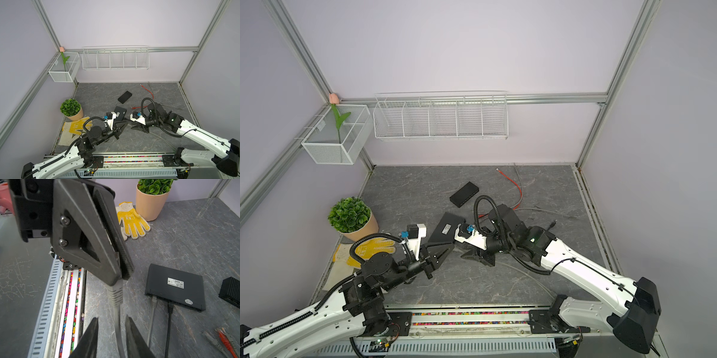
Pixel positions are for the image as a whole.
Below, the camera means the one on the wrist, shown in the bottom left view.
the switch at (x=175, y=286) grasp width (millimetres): 104
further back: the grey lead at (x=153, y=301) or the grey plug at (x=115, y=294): grey lead
